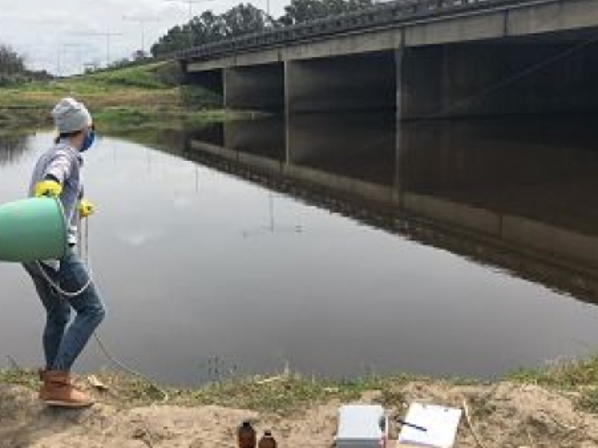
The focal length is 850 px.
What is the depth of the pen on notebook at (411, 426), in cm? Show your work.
Edge pixels: (395, 420), (427, 430)
True span: about 20.7 cm
Span in the image = sqrt((427 - 395)^2 + (430 - 420)^2) = 34 px
Depth = focal length * true span / span in the image = 850 * 20.7 / 34 = 517.5 cm
